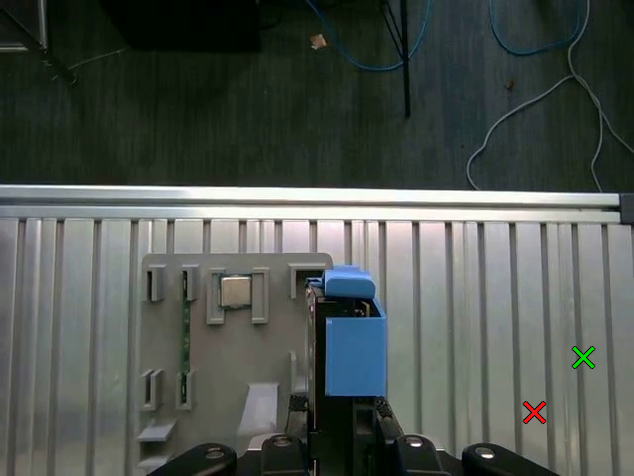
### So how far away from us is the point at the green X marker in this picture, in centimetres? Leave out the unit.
45.8

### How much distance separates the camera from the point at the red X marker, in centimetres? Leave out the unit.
44.9

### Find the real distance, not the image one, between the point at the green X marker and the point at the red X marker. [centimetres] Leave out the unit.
8.8

